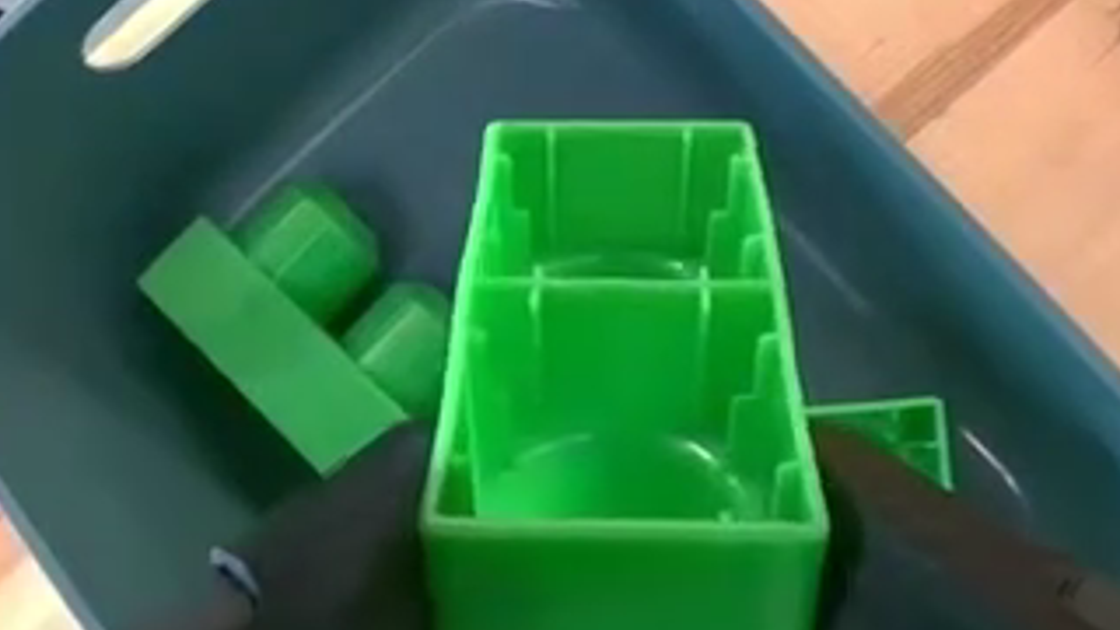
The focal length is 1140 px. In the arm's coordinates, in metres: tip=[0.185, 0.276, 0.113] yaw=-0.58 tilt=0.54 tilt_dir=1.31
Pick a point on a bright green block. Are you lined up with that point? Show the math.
Bright green block: at (621, 432)
Going straight down, the gripper lands at: (627, 480)
Error right in the picture: about 0.000 m
Error up in the picture: about 0.004 m
Picture right, in the arm's axes = (cos(yaw), sin(yaw)) = (cos(-0.58), sin(-0.58)) = (0.836, -0.548)
Picture up, in the arm's axes = (-sin(yaw), cos(yaw)) = (0.548, 0.836)
Move = error right * picture right + error up * picture up = 0.000 * (0.836, -0.548) + 0.004 * (0.548, 0.836) = (0.002, 0.003) m
Target = tip + move = (0.185, 0.276) + (0.002, 0.003) = (0.187, 0.279) m
Length of the move = sqrt(0.002^2 + 0.003^2) = 0.004 m
Lined up (within 0.02 m)? 0.004 < 0.02, so yes
